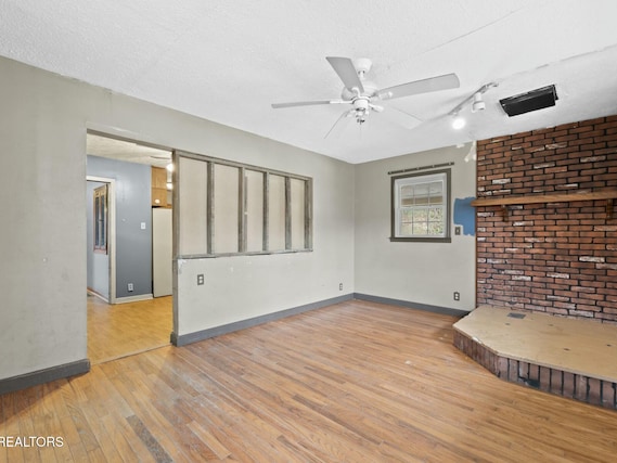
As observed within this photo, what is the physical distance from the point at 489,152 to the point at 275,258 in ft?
11.9

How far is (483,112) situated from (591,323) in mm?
2833

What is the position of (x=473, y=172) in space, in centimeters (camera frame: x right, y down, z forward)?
(257, -91, 455)

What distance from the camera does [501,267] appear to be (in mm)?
4273

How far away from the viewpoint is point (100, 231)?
606cm

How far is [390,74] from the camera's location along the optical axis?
257 cm

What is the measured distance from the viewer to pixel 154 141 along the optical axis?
10.8ft

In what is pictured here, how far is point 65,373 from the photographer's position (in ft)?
8.76

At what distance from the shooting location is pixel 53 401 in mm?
2311

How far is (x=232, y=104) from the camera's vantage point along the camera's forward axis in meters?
3.26

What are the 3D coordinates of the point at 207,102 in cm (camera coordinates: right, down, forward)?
(-109, -140, 322)

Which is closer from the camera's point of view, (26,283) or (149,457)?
(149,457)

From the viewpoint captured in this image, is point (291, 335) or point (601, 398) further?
point (291, 335)

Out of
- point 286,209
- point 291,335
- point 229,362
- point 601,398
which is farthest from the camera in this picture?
point 286,209

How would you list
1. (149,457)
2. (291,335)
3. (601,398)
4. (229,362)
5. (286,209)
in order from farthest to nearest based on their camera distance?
1. (286,209)
2. (291,335)
3. (229,362)
4. (601,398)
5. (149,457)

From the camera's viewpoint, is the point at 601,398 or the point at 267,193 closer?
the point at 601,398

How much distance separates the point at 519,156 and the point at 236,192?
4.02 metres

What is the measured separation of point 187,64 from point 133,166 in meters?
3.96

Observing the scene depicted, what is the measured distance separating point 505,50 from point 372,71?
1001 mm

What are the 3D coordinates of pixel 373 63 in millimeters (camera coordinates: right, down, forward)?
(537, -1381, 2413)

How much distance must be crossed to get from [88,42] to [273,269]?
326 centimetres

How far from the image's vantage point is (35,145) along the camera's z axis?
2.58 meters

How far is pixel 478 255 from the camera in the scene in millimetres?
4483
